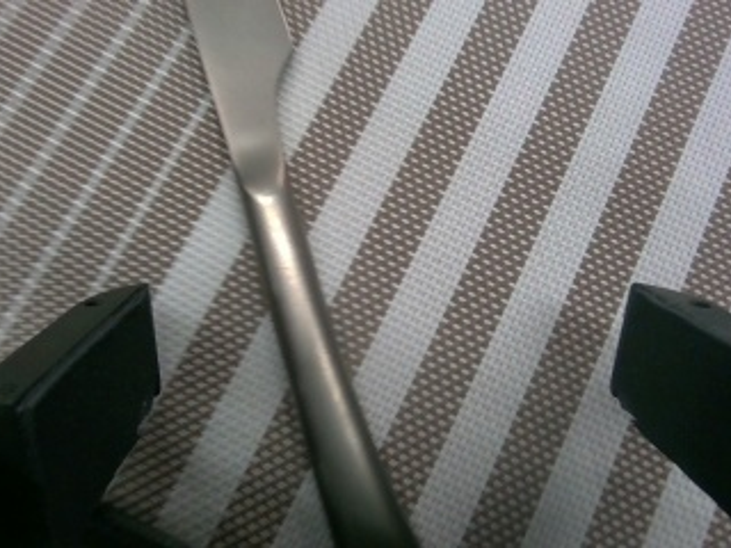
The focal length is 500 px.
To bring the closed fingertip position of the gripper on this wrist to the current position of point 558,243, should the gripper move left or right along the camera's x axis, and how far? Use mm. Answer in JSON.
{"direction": "right", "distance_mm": 40}

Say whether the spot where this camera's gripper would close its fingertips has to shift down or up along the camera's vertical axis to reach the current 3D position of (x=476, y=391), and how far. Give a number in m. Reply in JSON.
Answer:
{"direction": "down", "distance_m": 0.018}

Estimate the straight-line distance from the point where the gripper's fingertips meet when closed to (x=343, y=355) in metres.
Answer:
0.01

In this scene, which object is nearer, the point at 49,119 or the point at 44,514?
the point at 44,514

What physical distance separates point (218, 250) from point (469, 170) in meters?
0.06

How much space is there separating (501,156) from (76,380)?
9.5cm

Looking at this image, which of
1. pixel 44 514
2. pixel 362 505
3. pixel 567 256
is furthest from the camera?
pixel 567 256

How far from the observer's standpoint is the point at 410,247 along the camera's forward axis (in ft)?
0.36

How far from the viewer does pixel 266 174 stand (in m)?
0.11

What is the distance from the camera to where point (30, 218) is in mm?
104

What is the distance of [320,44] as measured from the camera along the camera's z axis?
0.12 meters

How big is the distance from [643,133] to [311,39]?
80mm

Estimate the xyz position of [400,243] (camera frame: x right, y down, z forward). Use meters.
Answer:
(0.007, -0.007, 0.109)

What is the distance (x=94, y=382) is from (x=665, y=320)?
83 millimetres

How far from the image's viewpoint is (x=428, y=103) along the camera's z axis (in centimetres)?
11.5

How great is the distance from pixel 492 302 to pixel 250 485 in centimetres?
6.3

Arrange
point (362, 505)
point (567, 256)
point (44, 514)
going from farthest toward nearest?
point (567, 256)
point (362, 505)
point (44, 514)

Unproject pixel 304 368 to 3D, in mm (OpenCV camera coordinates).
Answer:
(-12, 19, 100)

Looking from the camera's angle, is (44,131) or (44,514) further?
(44,131)

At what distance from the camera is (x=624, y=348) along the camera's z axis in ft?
0.28

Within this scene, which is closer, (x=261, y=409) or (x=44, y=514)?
(x=44, y=514)

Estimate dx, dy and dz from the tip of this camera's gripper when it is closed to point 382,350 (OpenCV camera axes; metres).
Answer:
(0.001, 0.010, -0.008)

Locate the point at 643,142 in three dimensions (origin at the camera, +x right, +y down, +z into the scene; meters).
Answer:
(0.064, -0.030, 0.118)

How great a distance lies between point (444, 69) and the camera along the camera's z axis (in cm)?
11.6

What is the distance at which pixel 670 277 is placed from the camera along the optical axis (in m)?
0.11

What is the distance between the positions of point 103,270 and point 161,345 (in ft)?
0.07

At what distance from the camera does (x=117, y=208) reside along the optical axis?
105 millimetres
